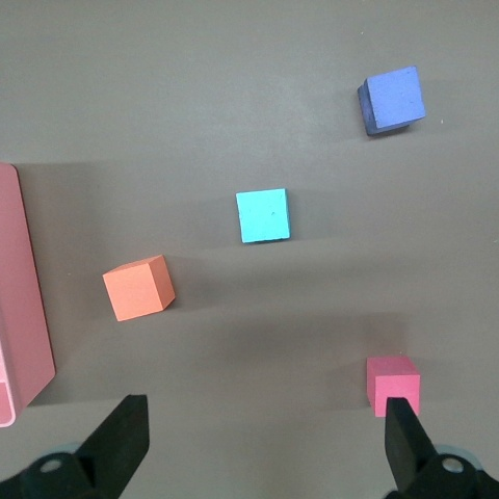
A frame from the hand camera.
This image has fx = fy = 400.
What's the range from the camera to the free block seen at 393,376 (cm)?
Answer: 52.3 cm
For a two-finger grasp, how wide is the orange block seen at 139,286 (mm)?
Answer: 76 mm
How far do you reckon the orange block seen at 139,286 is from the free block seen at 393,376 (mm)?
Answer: 341 mm
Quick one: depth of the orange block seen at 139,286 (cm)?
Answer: 49.2 cm
